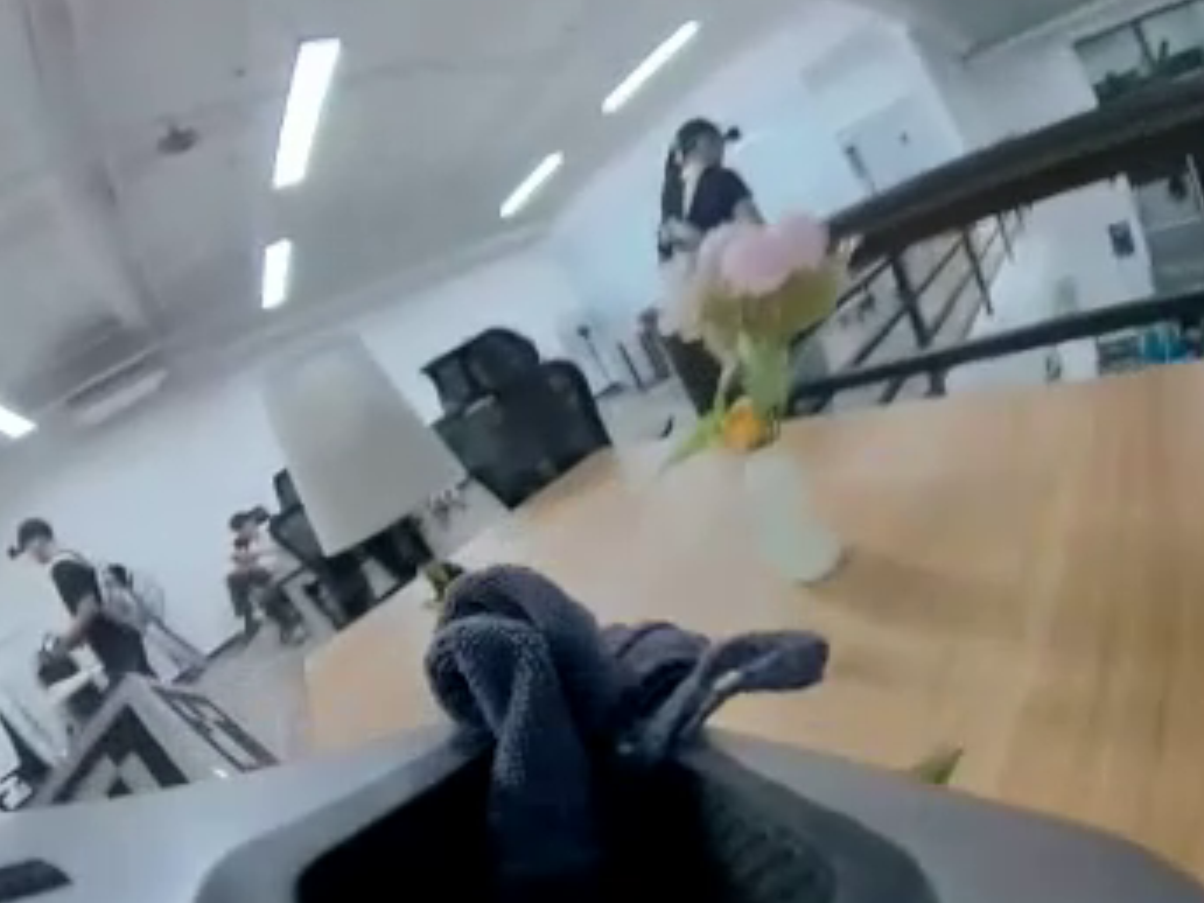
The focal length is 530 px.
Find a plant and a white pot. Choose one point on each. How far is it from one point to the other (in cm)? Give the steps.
Plant: at (768, 281), depth ≈ 32.1 cm
White pot: at (789, 533), depth ≈ 40.3 cm
Difference across the image ≈ 18.0 cm
Depth difference = 40.3 - 32.1 = 8.2 cm
Total distance = √(difference across the image² + depth difference²) = √(18.0² + 8.2²) = 19.8 cm
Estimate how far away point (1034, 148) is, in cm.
42.2
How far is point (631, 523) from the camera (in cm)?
73.3
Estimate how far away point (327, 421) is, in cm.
43.4
